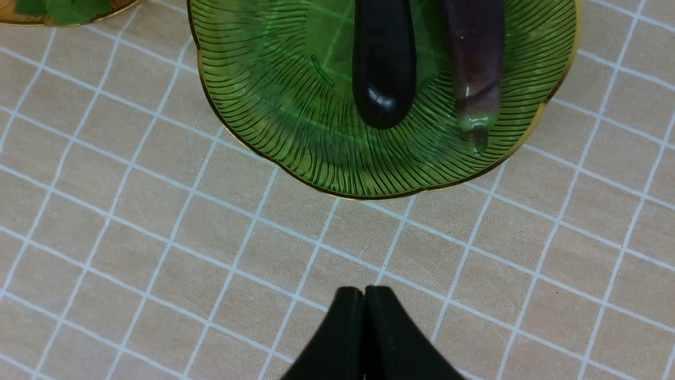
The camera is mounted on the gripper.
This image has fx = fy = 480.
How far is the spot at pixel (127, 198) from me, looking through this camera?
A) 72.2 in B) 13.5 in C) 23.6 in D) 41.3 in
B)
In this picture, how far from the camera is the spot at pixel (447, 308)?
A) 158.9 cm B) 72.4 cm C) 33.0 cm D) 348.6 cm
C)
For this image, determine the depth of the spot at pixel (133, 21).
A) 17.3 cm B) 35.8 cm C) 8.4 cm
B)
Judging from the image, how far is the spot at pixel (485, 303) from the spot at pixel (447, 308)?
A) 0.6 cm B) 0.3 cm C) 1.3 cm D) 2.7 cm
D)
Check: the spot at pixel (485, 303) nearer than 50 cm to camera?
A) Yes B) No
A)
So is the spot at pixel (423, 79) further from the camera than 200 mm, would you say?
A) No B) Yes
B)
